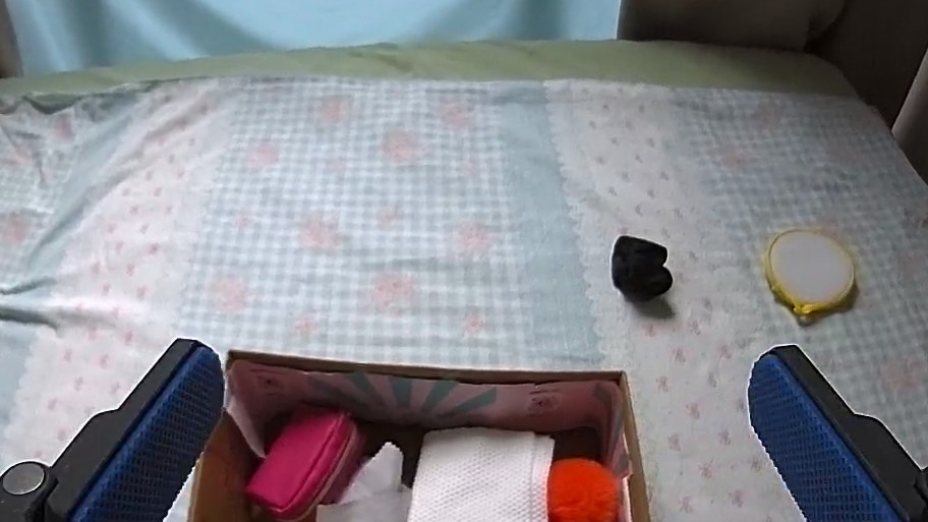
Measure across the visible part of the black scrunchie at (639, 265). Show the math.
Actual size ≈ 6.9 cm
Opposite edges: (642, 238), (642, 304)
Size in pixels = 304 − 238 = 66 px
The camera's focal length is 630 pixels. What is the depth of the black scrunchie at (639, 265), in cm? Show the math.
Distance from the camera = focal length × actual size / size in pixels = 630 × 6.9 / 66 = 65.9 cm
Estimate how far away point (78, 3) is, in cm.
106.7
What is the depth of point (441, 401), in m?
0.481
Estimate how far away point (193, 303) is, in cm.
60.4
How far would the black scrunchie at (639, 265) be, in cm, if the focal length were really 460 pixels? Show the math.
Distance from the camera = focal length × actual size / size in pixels = 460 × 6.9 / 66 = 48.1 cm
